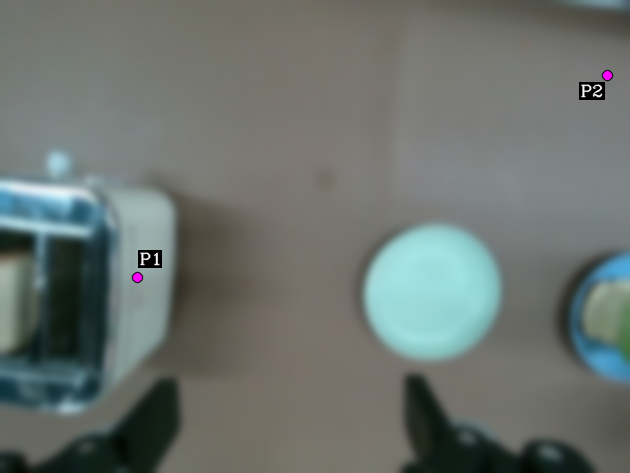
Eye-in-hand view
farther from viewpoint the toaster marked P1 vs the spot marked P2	the spot marked P2
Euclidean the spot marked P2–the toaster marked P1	691 mm
